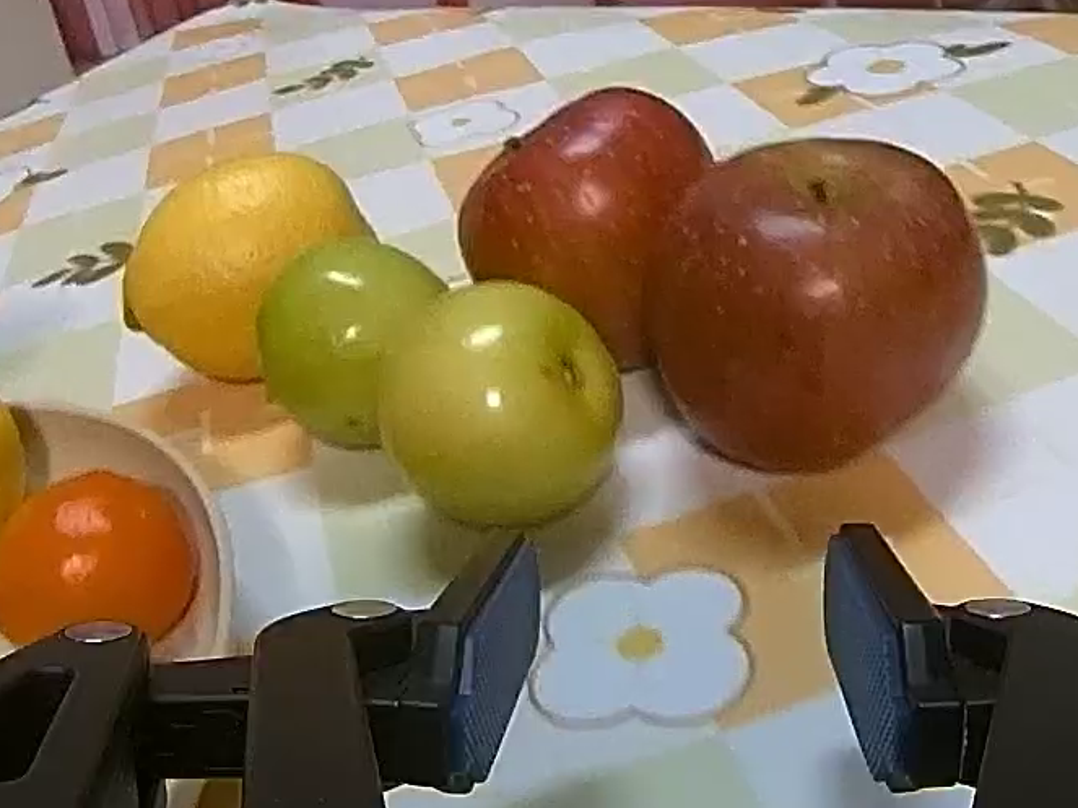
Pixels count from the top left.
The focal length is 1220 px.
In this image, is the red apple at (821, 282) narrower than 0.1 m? yes
